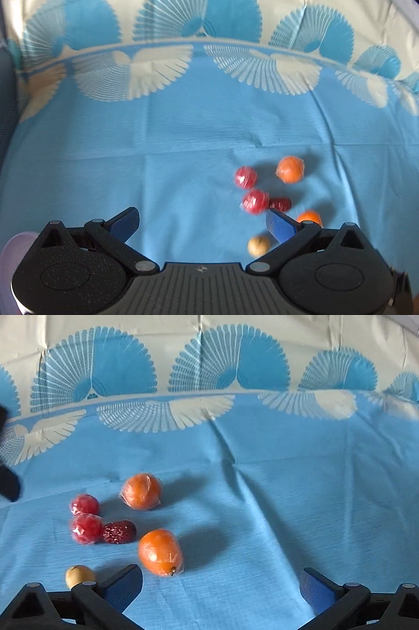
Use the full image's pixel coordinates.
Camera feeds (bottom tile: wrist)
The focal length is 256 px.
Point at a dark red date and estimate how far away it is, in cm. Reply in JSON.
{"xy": [118, 533], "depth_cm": 21.9}
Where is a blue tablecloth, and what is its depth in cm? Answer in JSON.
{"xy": [326, 502], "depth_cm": 27.1}
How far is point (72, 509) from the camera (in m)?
0.236
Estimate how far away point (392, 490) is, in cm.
29.4
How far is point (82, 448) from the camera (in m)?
0.349
